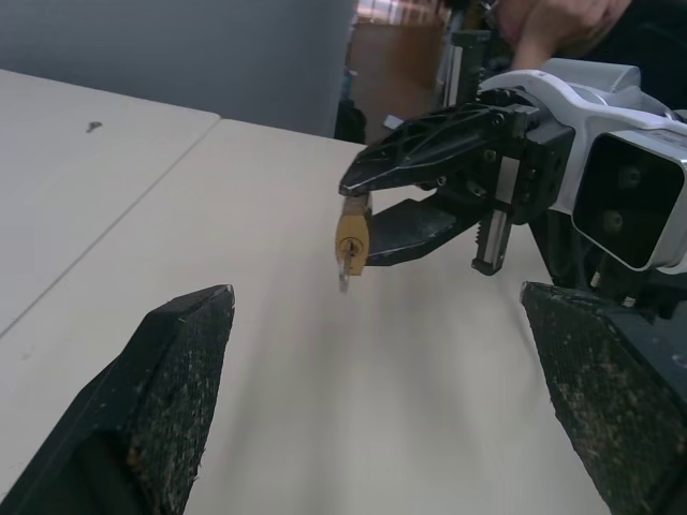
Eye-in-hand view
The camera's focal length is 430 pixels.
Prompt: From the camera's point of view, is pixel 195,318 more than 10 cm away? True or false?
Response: False.

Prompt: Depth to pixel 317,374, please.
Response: 26.0 cm.

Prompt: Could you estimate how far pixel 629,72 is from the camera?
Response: 18.7 cm.

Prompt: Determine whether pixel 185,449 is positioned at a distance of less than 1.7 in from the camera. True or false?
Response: False.

